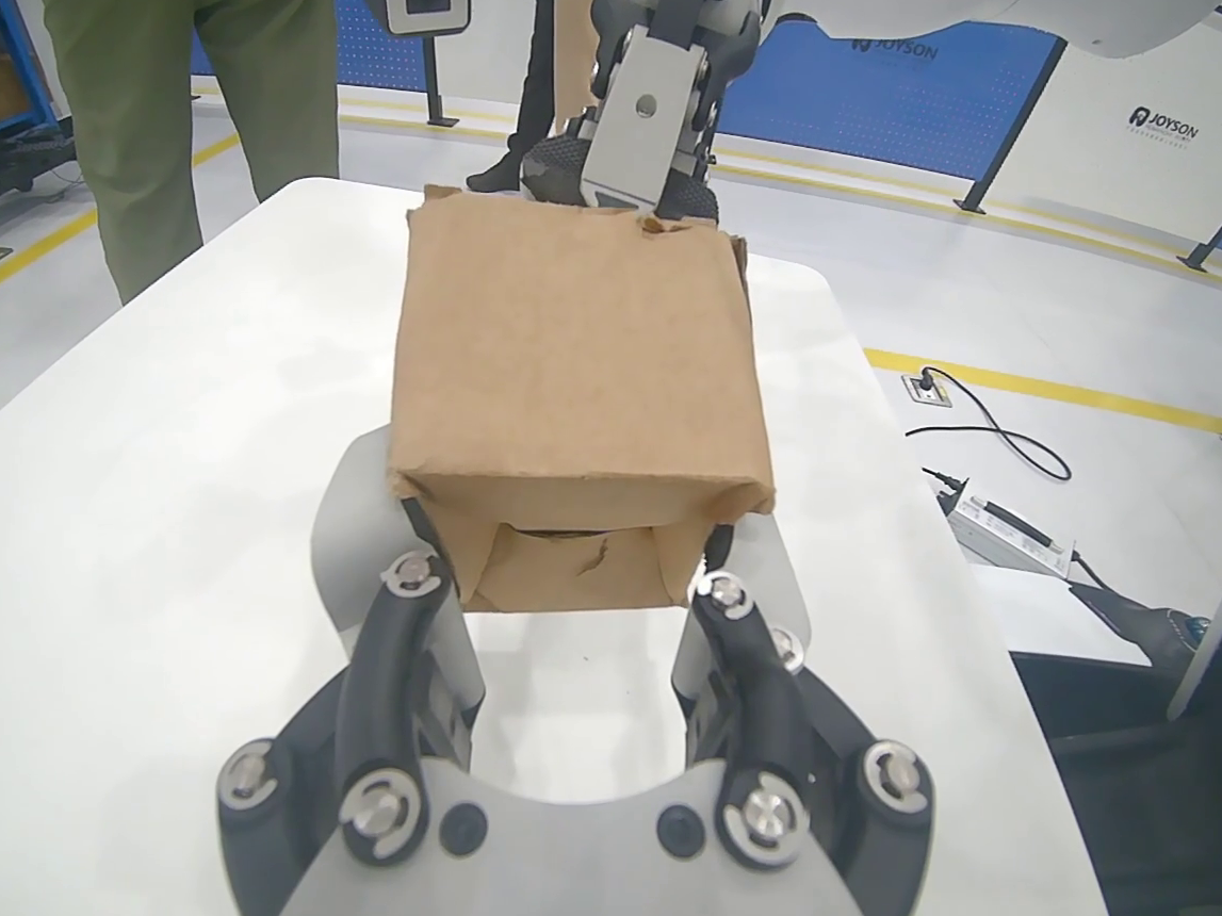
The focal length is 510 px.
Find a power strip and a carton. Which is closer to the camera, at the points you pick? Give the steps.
Power strip: at (1003, 530), depth ≈ 104.6 cm
Carton: at (579, 367), depth ≈ 10.0 cm
Comparison: 10.0 < 104.6
Closer to the camera: carton
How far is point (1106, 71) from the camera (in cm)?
212.9
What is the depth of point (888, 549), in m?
0.31
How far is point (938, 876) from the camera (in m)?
0.19
